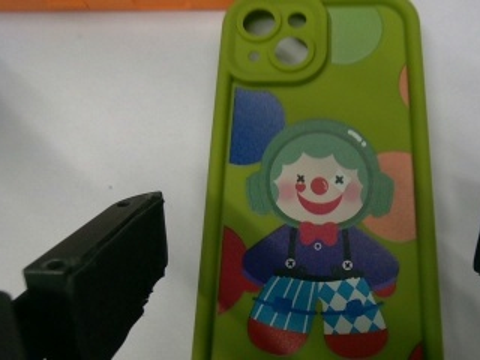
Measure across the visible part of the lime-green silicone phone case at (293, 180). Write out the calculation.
Real span ≈ 7.2 cm
Edge pixels: (209, 180), (429, 180)
Apparent span = 429 − 209 = 220 px
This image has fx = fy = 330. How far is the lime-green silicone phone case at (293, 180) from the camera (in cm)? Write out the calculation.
Depth = focal length × real span ÷ apparent span = 330 × 7.2 ÷ 220 = 10.8 cm
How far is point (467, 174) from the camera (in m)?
0.116
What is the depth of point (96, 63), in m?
0.140
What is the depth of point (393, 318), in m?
0.097
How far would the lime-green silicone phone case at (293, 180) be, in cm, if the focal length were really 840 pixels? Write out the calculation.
Depth = focal length × real span ÷ apparent span = 840 × 7.2 ÷ 220 = 27.5 cm
